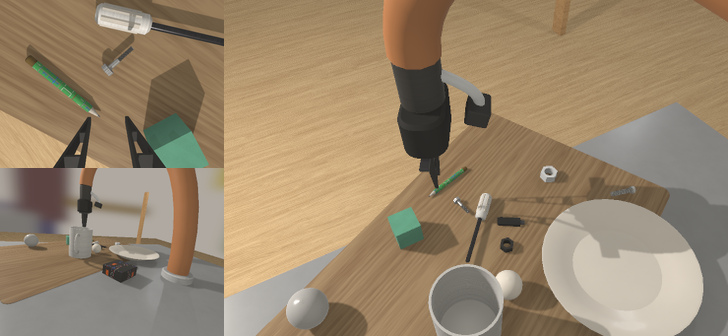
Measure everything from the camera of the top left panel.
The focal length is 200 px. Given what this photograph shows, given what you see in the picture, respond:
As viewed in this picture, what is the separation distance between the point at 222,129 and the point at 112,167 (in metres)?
0.127

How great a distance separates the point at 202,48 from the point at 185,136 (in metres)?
0.085

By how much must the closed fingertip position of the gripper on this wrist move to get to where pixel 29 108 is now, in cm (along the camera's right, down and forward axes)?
(-8.0, -0.1, 5.6)

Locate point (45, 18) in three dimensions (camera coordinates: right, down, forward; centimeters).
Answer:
(-6.1, -5.9, 17.9)

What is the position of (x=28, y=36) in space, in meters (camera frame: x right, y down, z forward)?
(-0.077, -0.044, 0.182)

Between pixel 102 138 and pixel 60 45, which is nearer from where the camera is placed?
pixel 60 45

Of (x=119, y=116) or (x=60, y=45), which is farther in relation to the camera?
(x=119, y=116)

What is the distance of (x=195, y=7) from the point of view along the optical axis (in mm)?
180

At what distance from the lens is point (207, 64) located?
19.4 cm

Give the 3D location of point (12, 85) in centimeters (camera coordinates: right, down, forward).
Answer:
(-9.7, 0.1, 19.3)

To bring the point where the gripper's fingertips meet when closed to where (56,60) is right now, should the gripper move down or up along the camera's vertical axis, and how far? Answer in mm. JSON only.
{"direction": "up", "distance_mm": 49}

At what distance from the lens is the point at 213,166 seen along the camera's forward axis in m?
0.225

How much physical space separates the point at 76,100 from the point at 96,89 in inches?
0.90

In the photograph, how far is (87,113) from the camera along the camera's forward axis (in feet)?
0.667

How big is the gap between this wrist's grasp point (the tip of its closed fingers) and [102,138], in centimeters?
7.4

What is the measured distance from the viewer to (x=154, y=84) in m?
0.198

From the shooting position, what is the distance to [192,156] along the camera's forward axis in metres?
0.175

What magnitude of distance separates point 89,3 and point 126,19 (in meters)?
0.040

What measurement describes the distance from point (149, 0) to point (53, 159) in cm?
105.7

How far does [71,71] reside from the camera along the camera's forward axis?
0.192 m

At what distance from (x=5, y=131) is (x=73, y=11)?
1.014 m

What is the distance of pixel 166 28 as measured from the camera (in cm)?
17.2

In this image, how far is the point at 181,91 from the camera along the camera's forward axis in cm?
20.0
